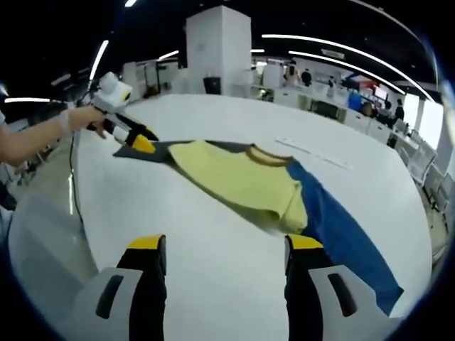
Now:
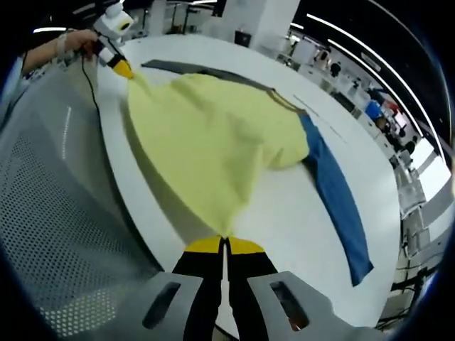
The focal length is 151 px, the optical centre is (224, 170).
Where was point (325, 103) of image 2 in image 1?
[310, 128]
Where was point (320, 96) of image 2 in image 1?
[303, 121]
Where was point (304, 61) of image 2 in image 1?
[276, 85]
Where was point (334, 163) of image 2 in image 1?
[339, 211]
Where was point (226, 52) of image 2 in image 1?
[197, 110]
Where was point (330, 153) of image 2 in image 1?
[332, 199]
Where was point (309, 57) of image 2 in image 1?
[279, 78]
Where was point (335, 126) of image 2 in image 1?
[329, 153]
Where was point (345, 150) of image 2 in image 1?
[347, 180]
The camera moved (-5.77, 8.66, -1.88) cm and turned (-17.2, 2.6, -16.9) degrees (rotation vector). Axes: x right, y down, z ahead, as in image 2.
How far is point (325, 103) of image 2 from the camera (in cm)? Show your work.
In image 1: (310, 128)
Lens distortion: too large to triangulate
Depth ≈ 56.9 cm
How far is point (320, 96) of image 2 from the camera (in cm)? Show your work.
In image 1: (303, 121)
Lens distortion: too large to triangulate
Depth ≈ 62.8 cm
